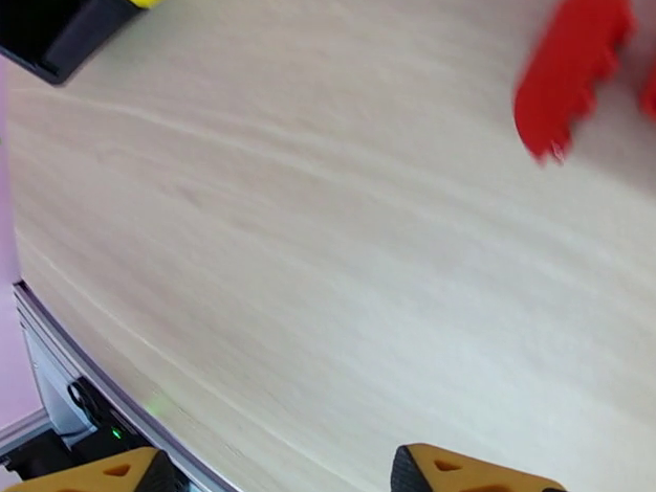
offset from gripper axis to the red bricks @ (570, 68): 8.1 cm right; 8.7 cm up
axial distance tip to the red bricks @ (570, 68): 4.9 cm
